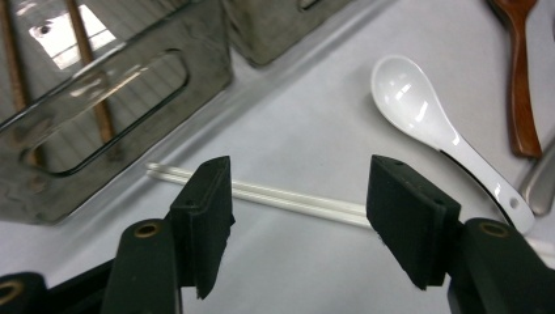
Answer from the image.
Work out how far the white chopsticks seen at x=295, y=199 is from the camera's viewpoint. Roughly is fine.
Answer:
It's about 18 centimetres away.
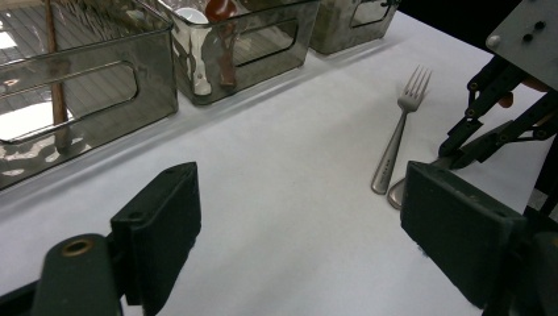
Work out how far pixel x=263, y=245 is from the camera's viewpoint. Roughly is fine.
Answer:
It's about 18 centimetres away.
